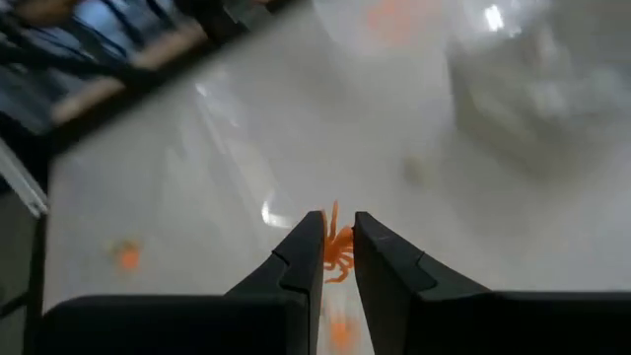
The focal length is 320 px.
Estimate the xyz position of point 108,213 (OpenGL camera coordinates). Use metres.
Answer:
(-0.260, -0.048, -0.406)

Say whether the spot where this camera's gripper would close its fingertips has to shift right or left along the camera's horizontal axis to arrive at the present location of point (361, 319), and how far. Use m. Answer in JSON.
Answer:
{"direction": "right", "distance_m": 0.027}

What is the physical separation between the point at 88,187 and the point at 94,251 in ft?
0.404

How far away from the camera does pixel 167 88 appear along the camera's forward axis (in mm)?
543

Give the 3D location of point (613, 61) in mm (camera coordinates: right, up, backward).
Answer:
(286, 108, -303)

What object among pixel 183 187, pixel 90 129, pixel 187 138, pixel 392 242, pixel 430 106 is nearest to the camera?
pixel 392 242

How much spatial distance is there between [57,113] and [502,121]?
679 mm

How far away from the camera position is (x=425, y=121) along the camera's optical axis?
0.337 metres

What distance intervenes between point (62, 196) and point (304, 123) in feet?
1.215

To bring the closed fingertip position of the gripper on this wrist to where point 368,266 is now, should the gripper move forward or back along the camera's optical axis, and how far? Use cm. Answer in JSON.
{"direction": "back", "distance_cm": 2.3}

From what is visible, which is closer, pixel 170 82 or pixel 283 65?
pixel 283 65

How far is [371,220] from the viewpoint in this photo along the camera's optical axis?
101mm

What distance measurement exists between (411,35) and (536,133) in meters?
0.214

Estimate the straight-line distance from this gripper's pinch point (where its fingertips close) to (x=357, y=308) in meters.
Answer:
0.167

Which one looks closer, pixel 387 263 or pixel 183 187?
pixel 387 263

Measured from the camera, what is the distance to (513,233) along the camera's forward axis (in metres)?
0.249

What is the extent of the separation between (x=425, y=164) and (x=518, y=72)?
0.144 m

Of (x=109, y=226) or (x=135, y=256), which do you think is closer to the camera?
(x=135, y=256)

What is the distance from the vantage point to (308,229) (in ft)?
0.297

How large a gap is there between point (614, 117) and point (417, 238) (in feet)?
0.649

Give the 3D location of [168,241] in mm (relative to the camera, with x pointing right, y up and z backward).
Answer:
(-159, -72, -350)

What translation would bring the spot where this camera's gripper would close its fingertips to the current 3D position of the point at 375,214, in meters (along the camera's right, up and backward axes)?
(0.046, -0.017, -0.185)

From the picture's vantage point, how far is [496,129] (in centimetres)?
30.2

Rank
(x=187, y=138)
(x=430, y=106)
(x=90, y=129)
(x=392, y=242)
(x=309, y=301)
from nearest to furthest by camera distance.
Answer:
(x=309, y=301), (x=392, y=242), (x=430, y=106), (x=187, y=138), (x=90, y=129)

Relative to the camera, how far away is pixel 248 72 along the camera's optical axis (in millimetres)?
497

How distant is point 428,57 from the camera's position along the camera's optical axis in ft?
1.285

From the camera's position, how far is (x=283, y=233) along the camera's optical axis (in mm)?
311
